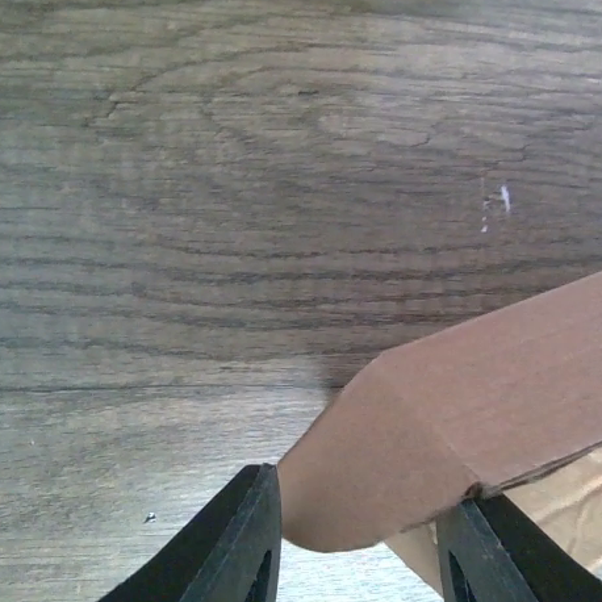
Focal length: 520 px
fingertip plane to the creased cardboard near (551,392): 0.5 centimeters
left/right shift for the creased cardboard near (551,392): right: 3.4 centimeters
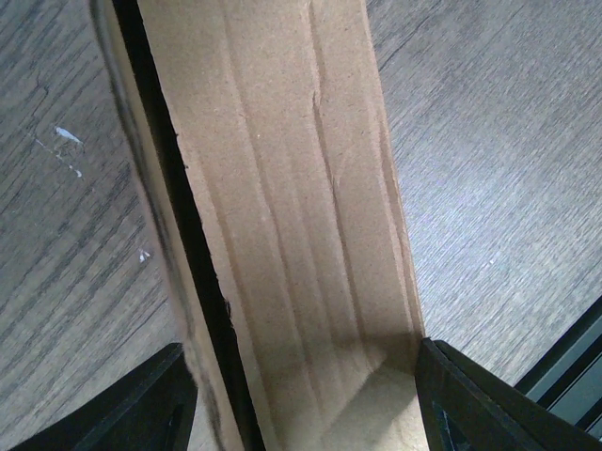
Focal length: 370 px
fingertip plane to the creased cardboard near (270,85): 1.7 centimeters
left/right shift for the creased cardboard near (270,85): left: 0.8 centimeters
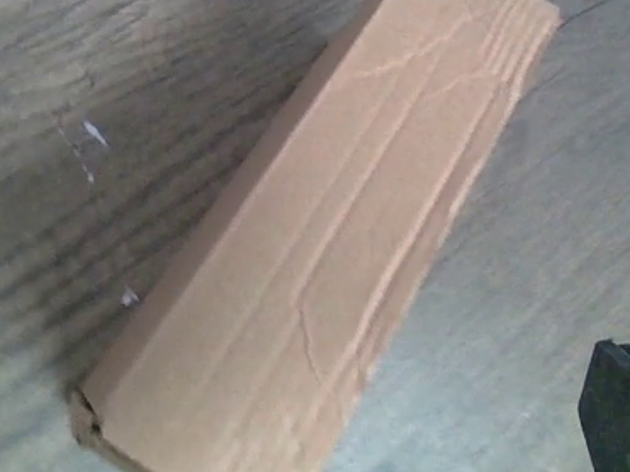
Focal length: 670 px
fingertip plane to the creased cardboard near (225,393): 4.6 centimeters
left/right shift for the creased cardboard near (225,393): left: 1.3 centimeters
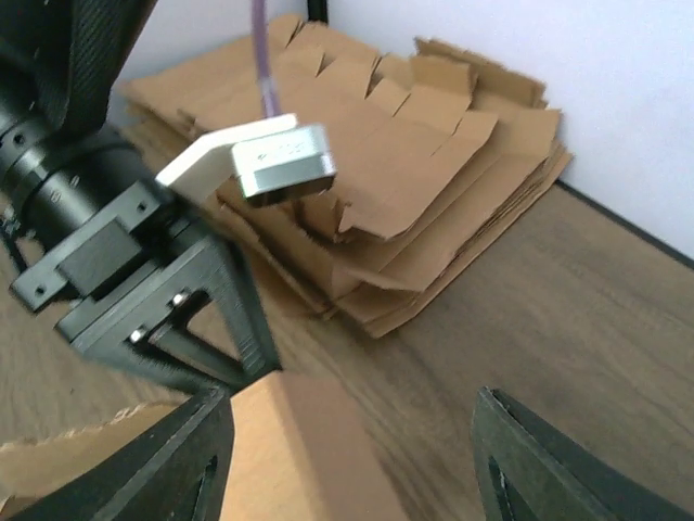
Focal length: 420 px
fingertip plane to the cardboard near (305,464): 2.2 centimeters
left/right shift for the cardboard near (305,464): left: 1.4 centimeters
